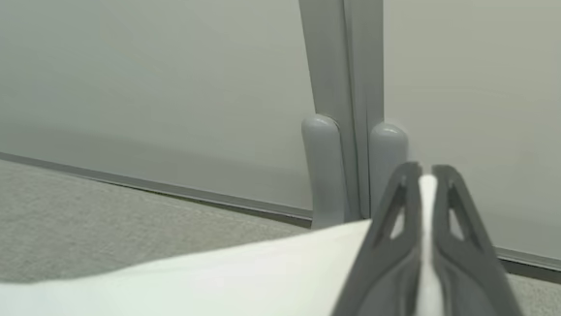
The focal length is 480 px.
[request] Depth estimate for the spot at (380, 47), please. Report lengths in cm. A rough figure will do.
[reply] It's roughly 42 cm from the lens.
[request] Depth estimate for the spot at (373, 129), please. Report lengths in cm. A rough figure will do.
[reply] It's roughly 49 cm from the lens.
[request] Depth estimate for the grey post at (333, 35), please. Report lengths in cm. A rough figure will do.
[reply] It's roughly 44 cm from the lens.
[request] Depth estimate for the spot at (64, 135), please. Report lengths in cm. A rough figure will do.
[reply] It's roughly 69 cm from the lens.
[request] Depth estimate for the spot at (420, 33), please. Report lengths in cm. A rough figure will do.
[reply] It's roughly 40 cm from the lens.
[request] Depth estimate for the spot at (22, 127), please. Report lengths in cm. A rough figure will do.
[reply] It's roughly 71 cm from the lens.
